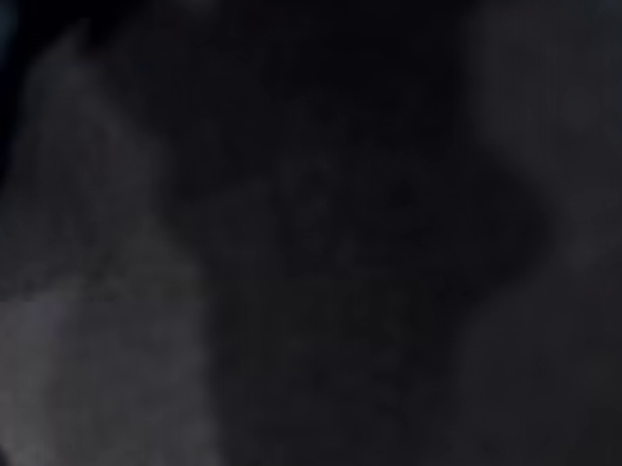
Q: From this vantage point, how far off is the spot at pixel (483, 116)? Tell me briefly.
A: Close to 3.2 inches.
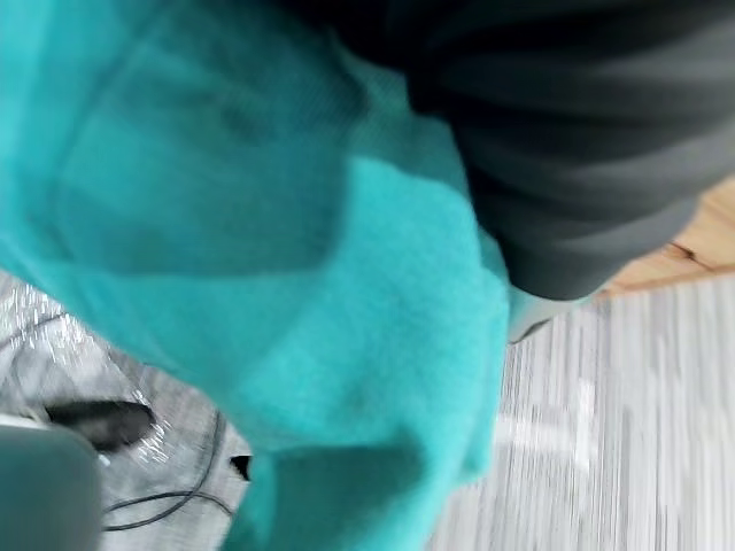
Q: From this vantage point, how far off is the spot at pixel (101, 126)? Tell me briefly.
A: Close to 2.5 inches.
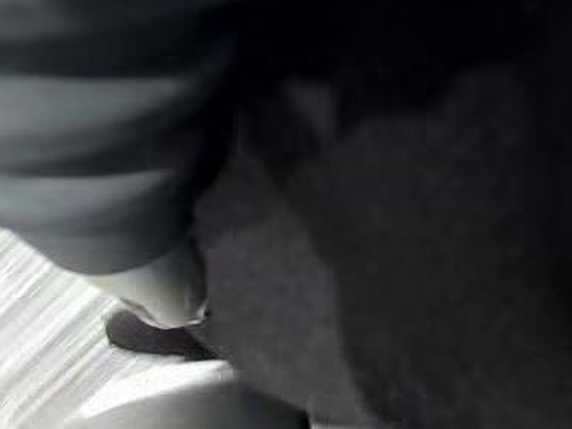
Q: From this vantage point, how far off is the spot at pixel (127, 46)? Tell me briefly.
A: Close to 2.2 inches.
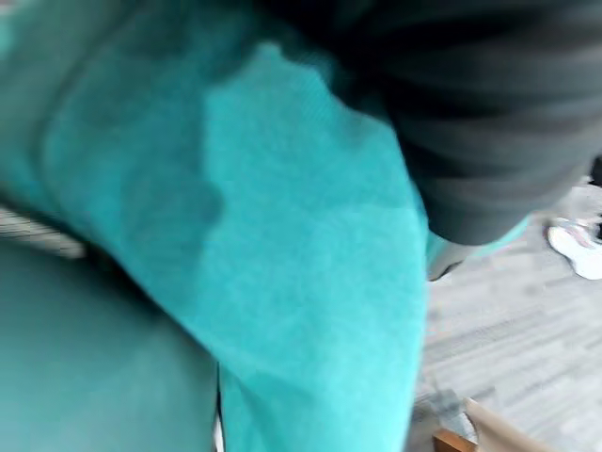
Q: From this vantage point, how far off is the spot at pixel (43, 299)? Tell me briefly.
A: Close to 3.3 inches.
